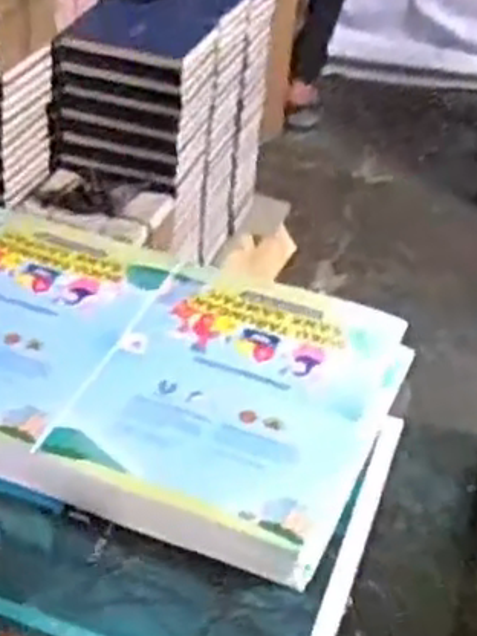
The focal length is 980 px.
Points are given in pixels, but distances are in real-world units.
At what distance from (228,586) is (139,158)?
128.2 cm

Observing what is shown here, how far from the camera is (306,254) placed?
242.4 centimetres

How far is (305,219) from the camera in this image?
245.4 cm

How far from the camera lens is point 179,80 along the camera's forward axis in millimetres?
1667

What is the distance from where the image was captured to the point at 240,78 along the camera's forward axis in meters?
1.904

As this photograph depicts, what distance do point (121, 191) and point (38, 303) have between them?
104.8 centimetres

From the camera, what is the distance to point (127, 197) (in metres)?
1.661

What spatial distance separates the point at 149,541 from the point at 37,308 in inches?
7.24

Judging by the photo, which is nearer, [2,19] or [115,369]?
[115,369]

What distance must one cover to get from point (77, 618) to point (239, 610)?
0.083 m

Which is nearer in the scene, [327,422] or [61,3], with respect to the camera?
[327,422]

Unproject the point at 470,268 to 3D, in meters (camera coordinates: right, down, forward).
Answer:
(0.542, -0.107, 2.462)

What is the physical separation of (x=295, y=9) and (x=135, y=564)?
2495 millimetres

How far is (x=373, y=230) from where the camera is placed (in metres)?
2.462

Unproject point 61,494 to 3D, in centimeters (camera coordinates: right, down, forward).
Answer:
(-9.6, 9.6, 52.6)

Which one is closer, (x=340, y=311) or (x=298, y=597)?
(x=298, y=597)

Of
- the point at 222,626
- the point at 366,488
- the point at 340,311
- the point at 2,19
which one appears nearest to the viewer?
the point at 222,626

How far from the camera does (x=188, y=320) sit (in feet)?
2.072

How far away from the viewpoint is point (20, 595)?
1.582ft

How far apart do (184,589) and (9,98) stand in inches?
46.65

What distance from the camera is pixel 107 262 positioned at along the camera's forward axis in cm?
67.5

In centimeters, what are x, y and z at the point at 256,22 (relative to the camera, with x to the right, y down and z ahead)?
(2.5, -52.3, 189.8)

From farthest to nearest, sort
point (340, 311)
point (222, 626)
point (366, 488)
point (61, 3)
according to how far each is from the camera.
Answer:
point (61, 3) > point (340, 311) > point (366, 488) > point (222, 626)
